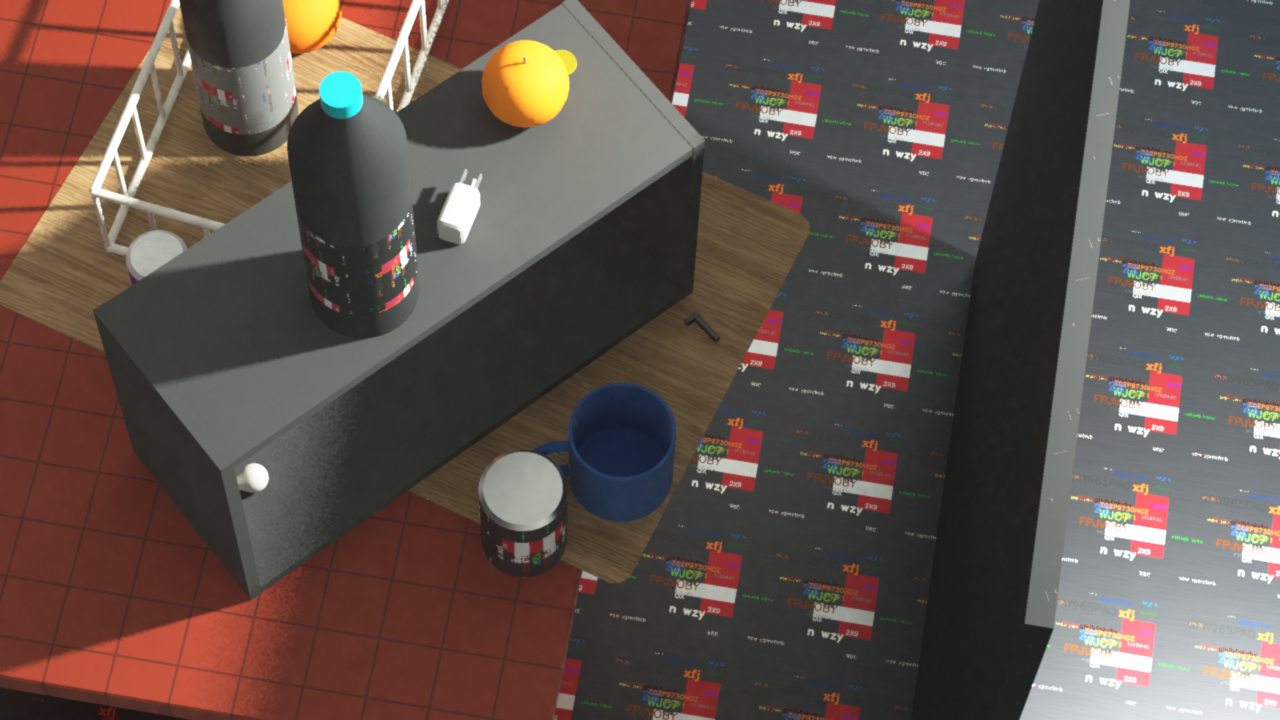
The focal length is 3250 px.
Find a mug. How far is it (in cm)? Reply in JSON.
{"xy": [619, 451], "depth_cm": 282.5}
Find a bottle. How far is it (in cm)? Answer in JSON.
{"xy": [354, 209], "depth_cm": 237.9}
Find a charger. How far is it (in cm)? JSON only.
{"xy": [459, 211], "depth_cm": 258.8}
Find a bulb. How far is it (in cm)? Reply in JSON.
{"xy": [252, 478], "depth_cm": 277.2}
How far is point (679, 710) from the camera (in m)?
3.670
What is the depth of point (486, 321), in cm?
286.9
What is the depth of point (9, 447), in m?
2.820
